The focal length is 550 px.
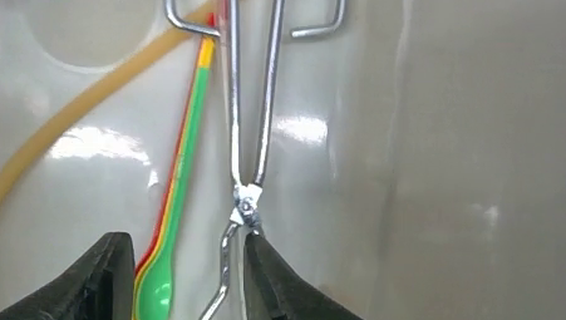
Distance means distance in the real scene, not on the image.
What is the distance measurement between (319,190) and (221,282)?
6.0cm

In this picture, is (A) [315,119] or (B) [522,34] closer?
(B) [522,34]

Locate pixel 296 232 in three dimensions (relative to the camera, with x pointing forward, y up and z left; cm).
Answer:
(24.4, -3.2, -0.5)

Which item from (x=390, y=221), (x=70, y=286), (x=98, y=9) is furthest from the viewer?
(x=98, y=9)

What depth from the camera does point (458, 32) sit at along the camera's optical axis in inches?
6.73

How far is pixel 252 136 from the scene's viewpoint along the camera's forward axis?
0.239 metres

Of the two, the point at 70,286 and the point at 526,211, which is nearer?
the point at 70,286

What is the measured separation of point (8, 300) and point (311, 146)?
0.153m

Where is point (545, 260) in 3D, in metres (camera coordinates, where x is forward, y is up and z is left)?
(0.122, -0.021, -0.054)

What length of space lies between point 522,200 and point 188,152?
14.0cm

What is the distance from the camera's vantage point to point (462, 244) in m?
0.157

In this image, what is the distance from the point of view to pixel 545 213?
0.124 meters

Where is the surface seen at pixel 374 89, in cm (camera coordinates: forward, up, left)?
(22.6, 2.8, -3.6)

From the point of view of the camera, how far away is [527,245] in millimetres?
128

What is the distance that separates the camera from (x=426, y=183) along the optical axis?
0.608 feet

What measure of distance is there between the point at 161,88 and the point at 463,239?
0.455 feet

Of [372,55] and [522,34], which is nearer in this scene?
[522,34]

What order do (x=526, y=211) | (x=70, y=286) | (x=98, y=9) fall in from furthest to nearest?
1. (x=98, y=9)
2. (x=526, y=211)
3. (x=70, y=286)

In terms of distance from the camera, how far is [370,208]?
222mm

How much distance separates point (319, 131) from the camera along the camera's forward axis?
24.3 cm

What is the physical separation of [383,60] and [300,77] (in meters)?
0.037

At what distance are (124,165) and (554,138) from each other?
0.169 metres

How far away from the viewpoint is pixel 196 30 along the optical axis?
0.230m
